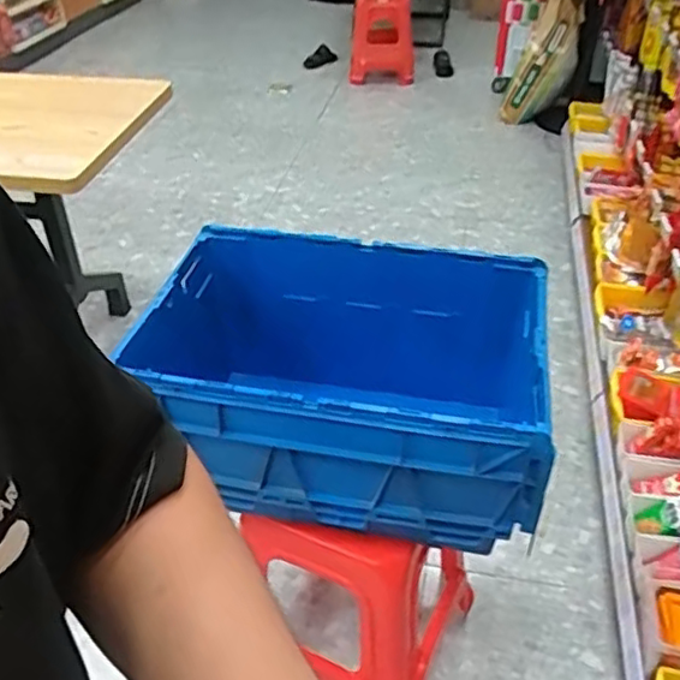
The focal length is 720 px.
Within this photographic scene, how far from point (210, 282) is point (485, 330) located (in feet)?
1.683

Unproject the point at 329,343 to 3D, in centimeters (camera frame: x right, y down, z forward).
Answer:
(-1.9, 0.6, 131.9)

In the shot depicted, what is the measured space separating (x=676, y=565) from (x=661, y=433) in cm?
31.9

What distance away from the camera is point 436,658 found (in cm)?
141.7

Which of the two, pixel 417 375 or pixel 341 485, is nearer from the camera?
pixel 341 485

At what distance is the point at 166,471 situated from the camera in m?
0.359

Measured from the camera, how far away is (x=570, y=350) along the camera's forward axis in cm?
230.1

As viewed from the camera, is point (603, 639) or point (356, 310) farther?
point (603, 639)

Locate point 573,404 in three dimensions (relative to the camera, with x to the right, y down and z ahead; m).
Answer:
(0.667, 0.183, 2.052)

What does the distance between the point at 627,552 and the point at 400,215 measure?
5.824ft

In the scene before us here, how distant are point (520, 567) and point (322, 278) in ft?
2.695

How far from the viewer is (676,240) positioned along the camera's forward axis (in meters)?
1.870

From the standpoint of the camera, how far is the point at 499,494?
3.018 feet

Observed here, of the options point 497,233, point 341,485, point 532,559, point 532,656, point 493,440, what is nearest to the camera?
point 493,440

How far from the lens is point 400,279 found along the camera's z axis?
123.5cm

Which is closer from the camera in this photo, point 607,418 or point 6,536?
point 6,536

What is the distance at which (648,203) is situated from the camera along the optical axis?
2108mm

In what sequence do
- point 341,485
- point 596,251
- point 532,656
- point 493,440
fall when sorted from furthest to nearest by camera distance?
point 596,251 > point 532,656 > point 341,485 > point 493,440

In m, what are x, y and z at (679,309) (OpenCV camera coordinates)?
(0.909, -0.082, 1.926)

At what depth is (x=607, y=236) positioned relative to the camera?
235.4 cm

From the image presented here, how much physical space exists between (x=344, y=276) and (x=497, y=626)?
81.5 centimetres

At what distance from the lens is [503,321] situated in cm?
119.5

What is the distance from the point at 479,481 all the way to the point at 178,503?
0.629 m
